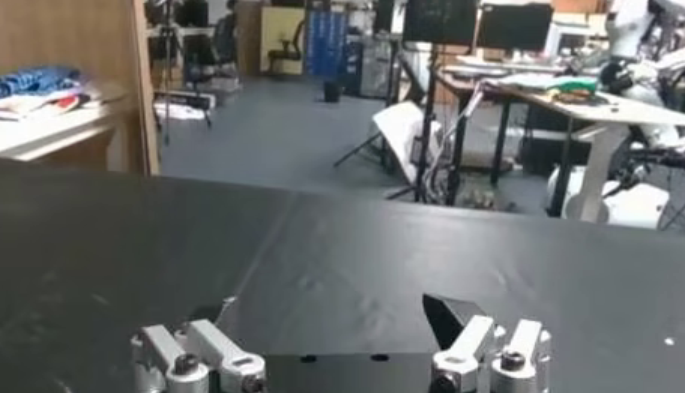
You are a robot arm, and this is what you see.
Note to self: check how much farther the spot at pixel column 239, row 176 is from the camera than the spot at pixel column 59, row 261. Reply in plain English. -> Roughly 9.0 feet.
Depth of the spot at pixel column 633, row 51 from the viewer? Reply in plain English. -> About 8.1 feet.
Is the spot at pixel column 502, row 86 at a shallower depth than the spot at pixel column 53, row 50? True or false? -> False.
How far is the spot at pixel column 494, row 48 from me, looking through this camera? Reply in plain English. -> It's about 12.6 feet away.
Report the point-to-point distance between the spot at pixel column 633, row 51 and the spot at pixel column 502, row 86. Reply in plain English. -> It comes to 3.3 feet.
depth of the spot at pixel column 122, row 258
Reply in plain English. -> The camera is 1.5 feet from the spot at pixel column 122, row 258.
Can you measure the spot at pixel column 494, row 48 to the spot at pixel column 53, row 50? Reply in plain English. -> They're about 10.6 feet apart.
